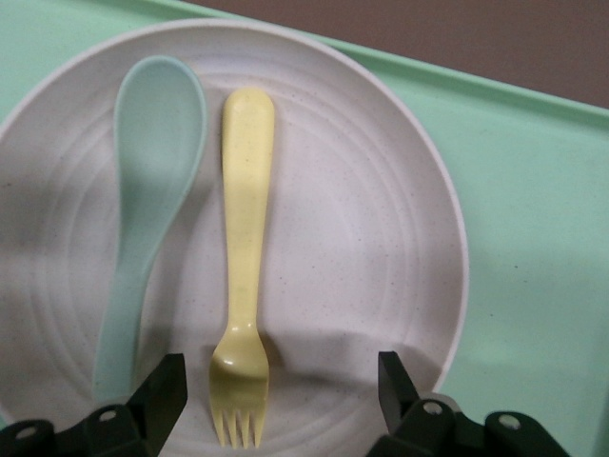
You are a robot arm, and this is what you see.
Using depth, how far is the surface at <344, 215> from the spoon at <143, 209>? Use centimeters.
Approximately 8.7 centimeters.

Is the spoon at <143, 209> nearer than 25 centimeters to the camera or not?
yes

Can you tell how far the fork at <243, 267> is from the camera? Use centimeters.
Maybe 15.8 centimeters.

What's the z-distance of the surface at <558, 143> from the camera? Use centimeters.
I'd estimate 17.2 centimeters.

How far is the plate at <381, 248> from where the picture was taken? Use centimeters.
Roughly 16.8 centimeters from the viewpoint.

